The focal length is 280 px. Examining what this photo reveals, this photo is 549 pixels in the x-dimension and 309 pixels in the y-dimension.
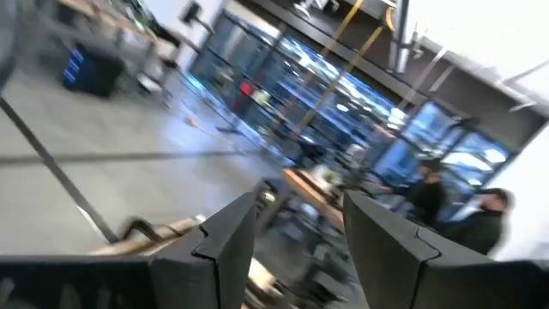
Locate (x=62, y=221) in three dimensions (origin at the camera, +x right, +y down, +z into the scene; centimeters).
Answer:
(-129.7, 38.5, 166.2)

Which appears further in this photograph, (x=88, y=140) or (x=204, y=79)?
(x=204, y=79)

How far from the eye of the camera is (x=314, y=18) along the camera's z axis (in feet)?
15.512

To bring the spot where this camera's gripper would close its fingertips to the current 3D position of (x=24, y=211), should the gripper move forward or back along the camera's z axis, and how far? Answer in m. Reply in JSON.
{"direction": "forward", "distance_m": 1.464}

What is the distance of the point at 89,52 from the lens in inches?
115.69

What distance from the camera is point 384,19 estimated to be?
14.365ft

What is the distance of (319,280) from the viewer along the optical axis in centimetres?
59.5

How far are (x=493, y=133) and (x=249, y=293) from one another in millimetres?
4558

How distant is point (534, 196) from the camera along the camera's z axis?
3.286m

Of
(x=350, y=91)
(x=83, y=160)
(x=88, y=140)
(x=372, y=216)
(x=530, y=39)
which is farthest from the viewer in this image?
(x=350, y=91)

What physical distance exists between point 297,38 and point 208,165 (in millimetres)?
2810

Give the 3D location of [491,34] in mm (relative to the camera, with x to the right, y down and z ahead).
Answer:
(2609, -1484, 3324)

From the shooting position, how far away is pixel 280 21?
16.119 feet

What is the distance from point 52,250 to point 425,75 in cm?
483.6

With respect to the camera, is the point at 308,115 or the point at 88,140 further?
the point at 308,115

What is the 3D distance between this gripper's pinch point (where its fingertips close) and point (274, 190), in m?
2.742

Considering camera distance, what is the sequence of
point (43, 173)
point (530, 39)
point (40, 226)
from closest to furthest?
point (40, 226)
point (43, 173)
point (530, 39)

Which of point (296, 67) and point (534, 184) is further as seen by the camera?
point (296, 67)

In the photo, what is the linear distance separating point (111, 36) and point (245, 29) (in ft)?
7.763

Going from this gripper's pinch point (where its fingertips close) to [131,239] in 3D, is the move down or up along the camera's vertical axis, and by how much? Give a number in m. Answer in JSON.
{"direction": "down", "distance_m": 0.195}

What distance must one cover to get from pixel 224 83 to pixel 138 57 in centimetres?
169.6

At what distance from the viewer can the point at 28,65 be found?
2.927 m

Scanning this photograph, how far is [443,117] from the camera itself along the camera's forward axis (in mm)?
4115

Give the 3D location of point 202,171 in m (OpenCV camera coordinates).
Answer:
(-0.888, 0.165, 3.315)

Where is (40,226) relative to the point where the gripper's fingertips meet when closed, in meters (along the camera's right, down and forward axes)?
(-1.346, 0.370, 1.446)

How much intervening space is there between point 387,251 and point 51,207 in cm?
218.0

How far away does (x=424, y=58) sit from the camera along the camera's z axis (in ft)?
14.045
